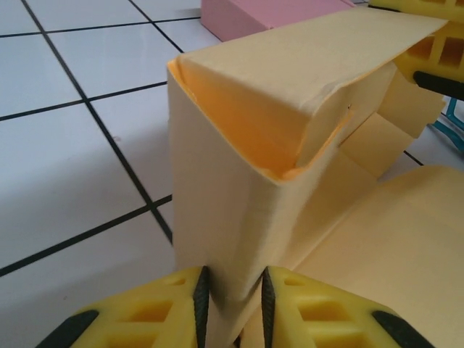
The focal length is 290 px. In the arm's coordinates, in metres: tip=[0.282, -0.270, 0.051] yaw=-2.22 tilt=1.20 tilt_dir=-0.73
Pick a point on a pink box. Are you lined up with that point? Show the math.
Pink box: pixel (230, 19)
Going straight down, the gripper lands at: (234, 280)
Gap right in the image ≈ 0.000 m
Gap up in the image ≈ 0.253 m
Image right, in the arm's axes = (cos(yaw), sin(yaw)) = (cos(-2.22), sin(-2.22)) = (-0.605, -0.797)
Image up, in the arm's axes = (-sin(yaw), cos(yaw)) = (0.797, -0.605)
Move = gap right × image right + gap up × image up = 0.000 × (-0.605, -0.797) + 0.253 × (0.797, -0.605) = (0.202, -0.153) m
New position = tip + move = (0.282, -0.270) + (0.202, -0.153) = (0.484, -0.423) m
Distance to move = √(0.202² + (-0.153)²) = 0.253 m
Lined up (within 0.02 m)? 0.253 ≥ 0.02, so no
